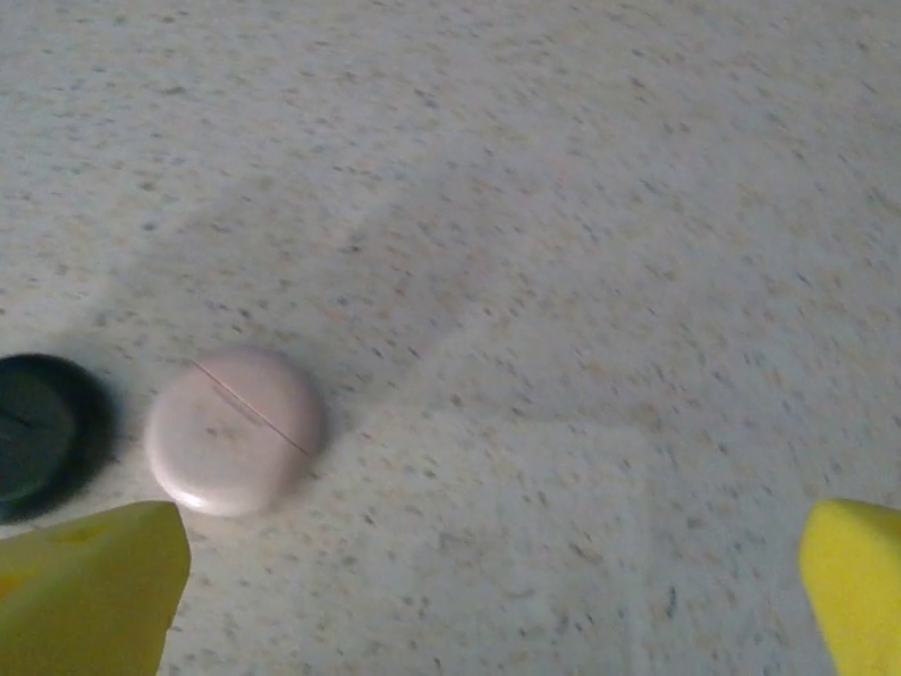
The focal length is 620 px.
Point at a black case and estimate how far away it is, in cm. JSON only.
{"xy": [29, 436], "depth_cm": 17.7}
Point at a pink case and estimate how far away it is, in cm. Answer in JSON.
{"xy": [230, 429], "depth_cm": 17.4}
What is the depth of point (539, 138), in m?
0.241
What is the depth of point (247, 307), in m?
0.210
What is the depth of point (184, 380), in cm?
18.1
